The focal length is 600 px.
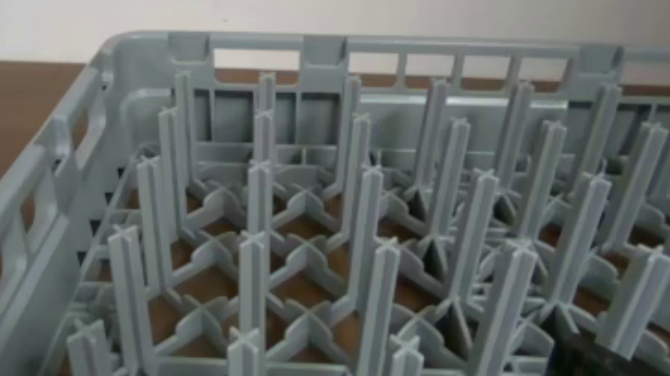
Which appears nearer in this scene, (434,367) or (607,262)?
(434,367)

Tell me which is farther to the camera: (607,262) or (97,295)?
(607,262)

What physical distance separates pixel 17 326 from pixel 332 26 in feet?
1.445

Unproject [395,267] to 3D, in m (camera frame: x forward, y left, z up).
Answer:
(0.263, -0.024, -0.033)

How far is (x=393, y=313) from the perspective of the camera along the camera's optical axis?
1.083ft

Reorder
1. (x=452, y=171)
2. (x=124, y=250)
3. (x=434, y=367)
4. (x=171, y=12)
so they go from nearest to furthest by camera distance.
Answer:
(x=124, y=250)
(x=434, y=367)
(x=452, y=171)
(x=171, y=12)

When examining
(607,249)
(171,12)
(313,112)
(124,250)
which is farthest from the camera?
(171,12)

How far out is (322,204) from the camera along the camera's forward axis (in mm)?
395

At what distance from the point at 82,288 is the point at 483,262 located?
0.720 feet

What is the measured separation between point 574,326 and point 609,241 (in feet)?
0.281

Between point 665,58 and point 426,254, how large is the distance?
0.226 m

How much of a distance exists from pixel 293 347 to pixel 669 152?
0.294m

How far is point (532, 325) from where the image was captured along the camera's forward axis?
12.59 inches

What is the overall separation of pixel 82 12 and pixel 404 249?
42.2 centimetres

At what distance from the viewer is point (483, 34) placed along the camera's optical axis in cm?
61.1

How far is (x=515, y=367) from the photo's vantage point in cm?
30.0

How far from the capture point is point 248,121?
441 mm

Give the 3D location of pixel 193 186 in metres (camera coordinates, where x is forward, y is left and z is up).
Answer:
(0.402, 0.097, 0.001)

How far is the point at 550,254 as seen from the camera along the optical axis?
1.216ft

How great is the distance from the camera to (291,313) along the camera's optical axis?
0.318 meters

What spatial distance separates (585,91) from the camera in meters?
0.447

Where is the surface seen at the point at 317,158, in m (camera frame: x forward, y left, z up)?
(0.448, 0.014, 0.022)
